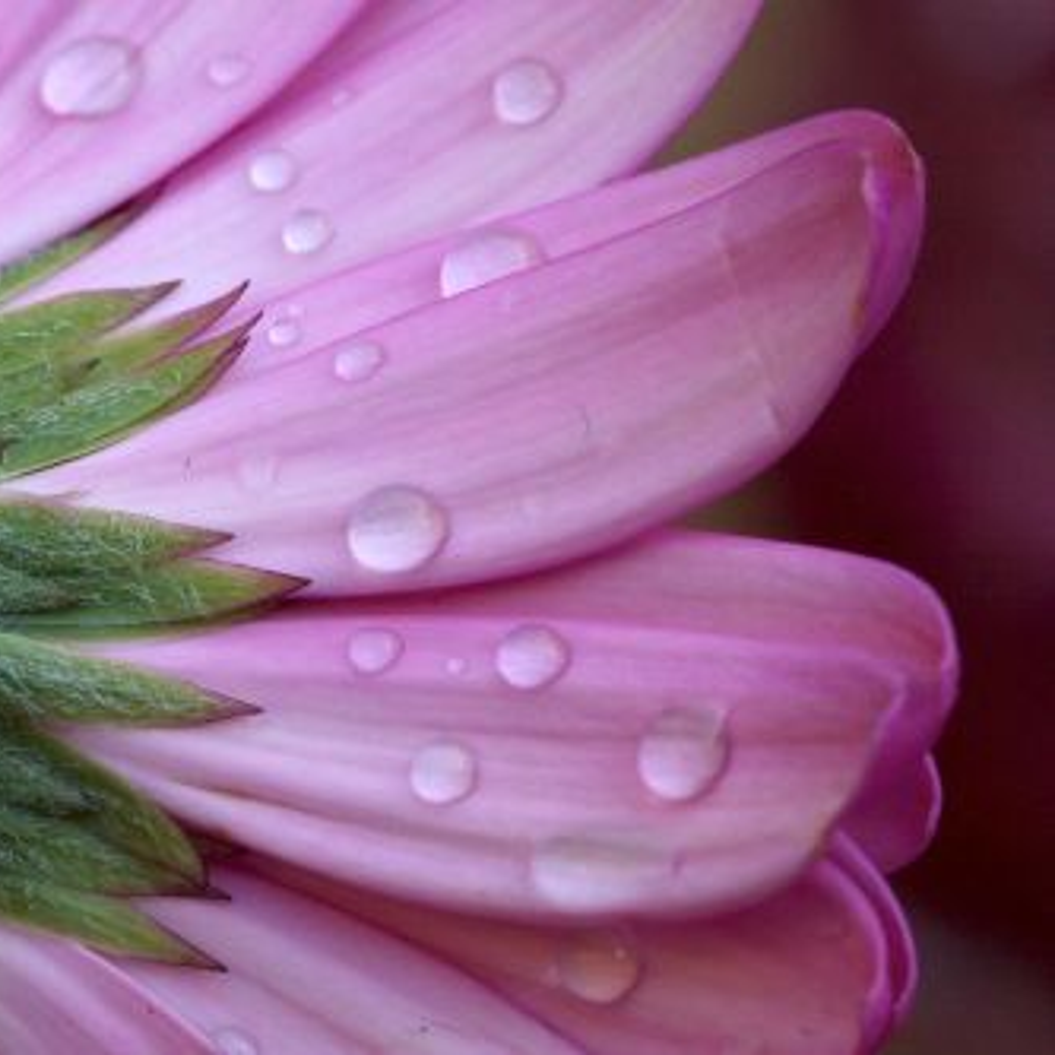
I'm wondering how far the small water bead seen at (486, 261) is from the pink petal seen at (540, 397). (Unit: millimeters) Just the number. 6
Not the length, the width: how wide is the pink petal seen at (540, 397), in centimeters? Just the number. 0.9
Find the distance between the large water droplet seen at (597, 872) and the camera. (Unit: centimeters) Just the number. 10.0
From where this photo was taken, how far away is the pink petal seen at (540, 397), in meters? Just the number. 0.103
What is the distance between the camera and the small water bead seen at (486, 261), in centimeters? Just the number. 10.7
